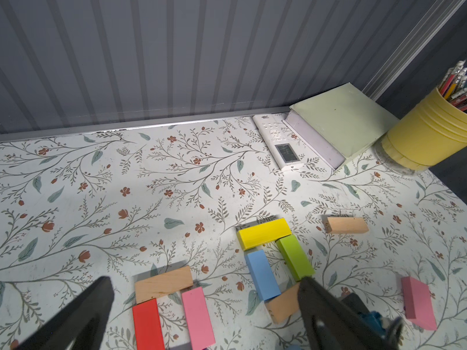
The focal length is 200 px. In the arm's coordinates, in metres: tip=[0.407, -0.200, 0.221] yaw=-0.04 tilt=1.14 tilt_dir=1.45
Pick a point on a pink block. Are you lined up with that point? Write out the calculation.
Pink block: at (197, 317)
Spot straight below the gripper: (179, 318)
Gap right in the image ≈ 0.022 m
Gap up in the image ≈ 0.000 m
Image right, in the arm's axes = (cos(yaw), sin(yaw)) = (cos(-0.04), sin(-0.04)) = (0.999, -0.040)
Image up, in the arm's axes = (-sin(yaw), cos(yaw)) = (0.040, 0.999)
Move = gap right × image right + gap up × image up = 0.022 × (0.999, -0.040) + 0.000 × (0.040, 0.999) = (0.022, -0.001) m
New position = tip + move = (0.407, -0.200) + (0.022, -0.001) = (0.429, -0.201) m
Distance to move = √(0.022² + (-0.001)²) = 0.022 m
Lined up (within 0.02 m)? 0.022 ≥ 0.02, so no
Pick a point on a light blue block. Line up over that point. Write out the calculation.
Light blue block: at (267, 288)
Spot straight below the gripper: (179, 318)
Gap right in the image ≈ 0.121 m
Gap up in the image ≈ 0.032 m
Image right, in the arm's axes = (cos(yaw), sin(yaw)) = (cos(-0.04), sin(-0.04)) = (0.999, -0.040)
Image up, in the arm's axes = (-sin(yaw), cos(yaw)) = (0.040, 0.999)
Move = gap right × image right + gap up × image up = 0.121 × (0.999, -0.040) + 0.032 × (0.040, 0.999) = (0.122, 0.027) m
New position = tip + move = (0.407, -0.200) + (0.122, 0.027) = (0.529, -0.173) m
Distance to move = √(0.122² + 0.027²) = 0.125 m
Lined up before moving (within 0.02 m)? 0.125 ≥ 0.02, so no
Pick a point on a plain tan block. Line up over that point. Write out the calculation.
Plain tan block: at (162, 285)
Spot straight below the gripper: (179, 318)
Gap right in the image ≈ -0.025 m
Gap up in the image ≈ 0.034 m
Image right, in the arm's axes = (cos(yaw), sin(yaw)) = (cos(-0.04), sin(-0.04)) = (0.999, -0.040)
Image up, in the arm's axes = (-sin(yaw), cos(yaw)) = (0.040, 0.999)
Move = gap right × image right + gap up × image up = -0.025 × (0.999, -0.040) + 0.034 × (0.040, 0.999) = (-0.024, 0.035) m
New position = tip + move = (0.407, -0.200) + (-0.024, 0.035) = (0.383, -0.165) m
Distance to move = √((-0.024)² + 0.035²) = 0.042 m
Lined up before moving (within 0.02 m)? 0.042 ≥ 0.02, so no
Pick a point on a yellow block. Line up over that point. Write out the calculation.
Yellow block: at (261, 234)
Spot straight below the gripper: (179, 318)
Gap right in the image ≈ 0.126 m
Gap up in the image ≈ 0.106 m
Image right, in the arm's axes = (cos(yaw), sin(yaw)) = (cos(-0.04), sin(-0.04)) = (0.999, -0.040)
Image up, in the arm's axes = (-sin(yaw), cos(yaw)) = (0.040, 0.999)
Move = gap right × image right + gap up × image up = 0.126 × (0.999, -0.040) + 0.106 × (0.040, 0.999) = (0.130, 0.101) m
New position = tip + move = (0.407, -0.200) + (0.130, 0.101) = (0.537, -0.099) m
Distance to move = √(0.130² + 0.101²) = 0.165 m
Lined up before moving (within 0.02 m)? 0.165 ≥ 0.02, so no
